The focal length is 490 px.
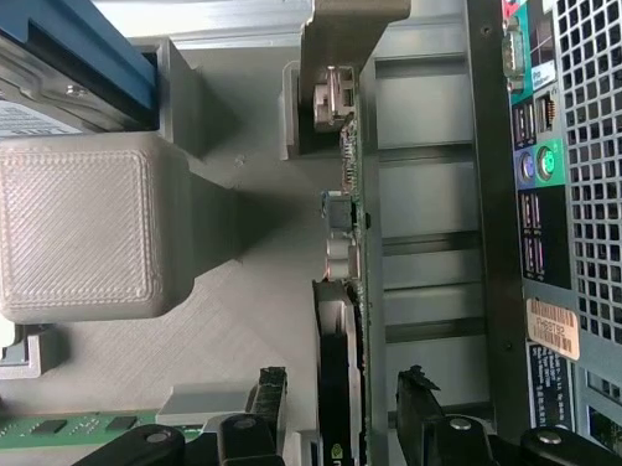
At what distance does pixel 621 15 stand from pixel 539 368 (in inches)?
5.44

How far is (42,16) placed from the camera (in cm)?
10.0

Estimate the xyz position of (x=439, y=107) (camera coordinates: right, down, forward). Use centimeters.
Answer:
(5.8, -5.7, 21.8)

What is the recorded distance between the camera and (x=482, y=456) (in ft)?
0.285

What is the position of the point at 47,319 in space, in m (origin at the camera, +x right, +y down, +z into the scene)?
(-0.041, 0.013, 0.076)

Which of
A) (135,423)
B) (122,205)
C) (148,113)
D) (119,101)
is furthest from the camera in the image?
(135,423)

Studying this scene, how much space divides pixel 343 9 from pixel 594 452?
0.315ft

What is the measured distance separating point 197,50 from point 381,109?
0.085 metres

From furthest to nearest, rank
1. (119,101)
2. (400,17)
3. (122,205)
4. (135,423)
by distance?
(135,423), (119,101), (400,17), (122,205)

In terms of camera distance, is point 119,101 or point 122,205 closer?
point 122,205

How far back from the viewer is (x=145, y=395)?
0.215 m

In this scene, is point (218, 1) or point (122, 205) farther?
point (218, 1)

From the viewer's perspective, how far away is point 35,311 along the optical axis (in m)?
0.074

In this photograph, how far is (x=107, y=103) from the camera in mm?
142

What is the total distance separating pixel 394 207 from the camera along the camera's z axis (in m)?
0.219

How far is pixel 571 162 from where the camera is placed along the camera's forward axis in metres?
0.160

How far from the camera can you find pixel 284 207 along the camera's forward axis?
214 mm

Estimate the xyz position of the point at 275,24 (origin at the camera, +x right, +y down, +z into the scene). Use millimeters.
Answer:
(-16, -93, 217)

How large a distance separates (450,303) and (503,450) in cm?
12.6

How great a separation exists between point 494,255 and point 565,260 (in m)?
0.037

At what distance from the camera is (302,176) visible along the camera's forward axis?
0.213 m

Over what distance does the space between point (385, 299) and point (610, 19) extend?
13.5cm

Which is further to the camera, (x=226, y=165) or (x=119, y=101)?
(x=226, y=165)
